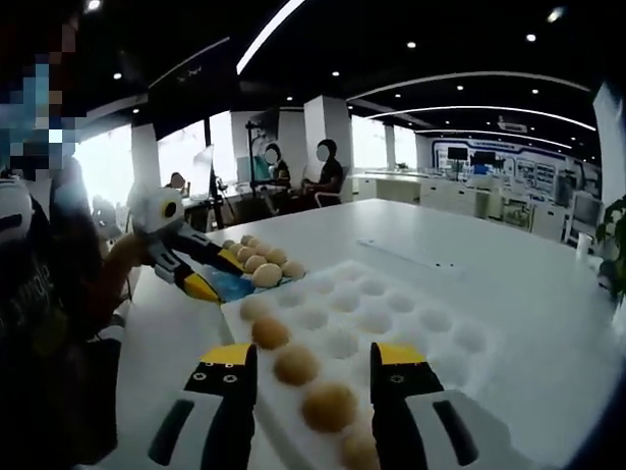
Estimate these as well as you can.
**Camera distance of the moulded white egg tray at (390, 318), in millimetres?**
Estimated at 229 millimetres.

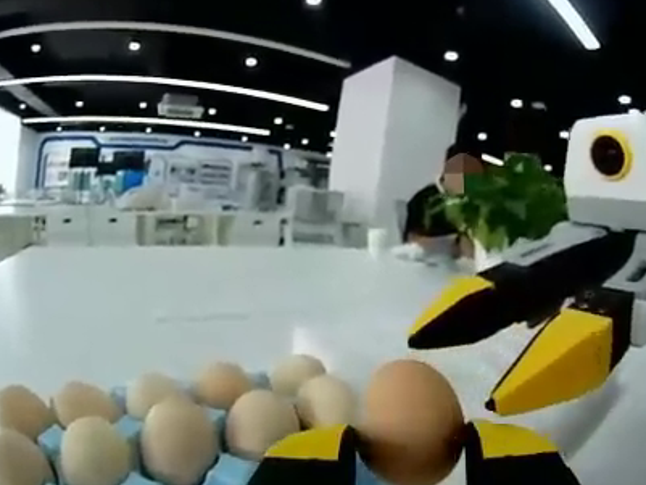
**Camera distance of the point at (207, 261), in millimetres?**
Estimated at 779 millimetres.

